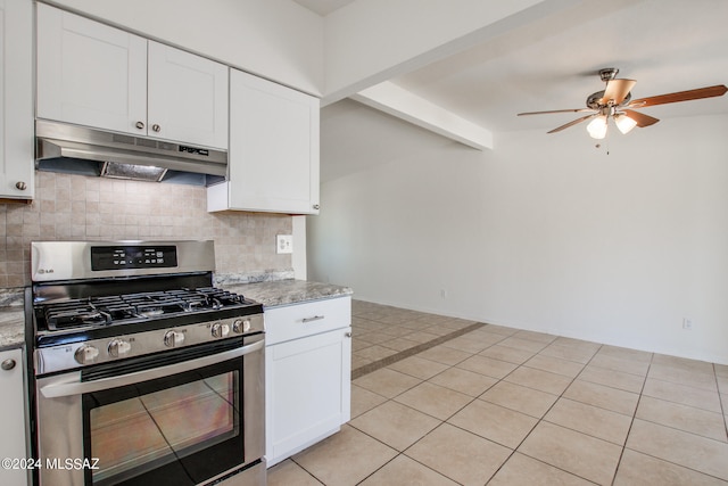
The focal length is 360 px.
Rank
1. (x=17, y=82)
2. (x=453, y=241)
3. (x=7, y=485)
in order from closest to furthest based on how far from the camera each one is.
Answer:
1. (x=7, y=485)
2. (x=17, y=82)
3. (x=453, y=241)

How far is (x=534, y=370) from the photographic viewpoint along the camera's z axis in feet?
10.8

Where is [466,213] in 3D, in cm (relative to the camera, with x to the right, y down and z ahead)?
(145, -42, 512)

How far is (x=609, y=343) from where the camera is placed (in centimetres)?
405

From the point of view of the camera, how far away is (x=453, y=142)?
514cm

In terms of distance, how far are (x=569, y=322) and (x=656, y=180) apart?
1.78m

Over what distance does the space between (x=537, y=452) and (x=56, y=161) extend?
289cm

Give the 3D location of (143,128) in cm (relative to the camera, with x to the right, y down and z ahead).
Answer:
(-100, -52, 165)

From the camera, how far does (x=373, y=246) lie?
623cm

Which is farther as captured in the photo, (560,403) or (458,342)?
(458,342)

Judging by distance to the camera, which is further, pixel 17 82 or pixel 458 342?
pixel 458 342

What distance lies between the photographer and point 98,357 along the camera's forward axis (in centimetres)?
123

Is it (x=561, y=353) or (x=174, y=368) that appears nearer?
(x=174, y=368)

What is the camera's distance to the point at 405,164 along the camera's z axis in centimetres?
574

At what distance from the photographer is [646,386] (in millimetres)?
2986

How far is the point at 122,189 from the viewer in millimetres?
1863

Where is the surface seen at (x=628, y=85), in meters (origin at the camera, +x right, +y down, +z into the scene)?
(1.74, -1.03, 2.39)

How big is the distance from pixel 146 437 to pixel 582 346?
13.7 feet

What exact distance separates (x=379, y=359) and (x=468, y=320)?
205cm

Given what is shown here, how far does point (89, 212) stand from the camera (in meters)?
1.77

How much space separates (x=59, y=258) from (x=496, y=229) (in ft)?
14.8

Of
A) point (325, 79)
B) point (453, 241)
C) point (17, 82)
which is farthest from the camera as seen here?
point (453, 241)

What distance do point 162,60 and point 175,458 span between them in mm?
1734
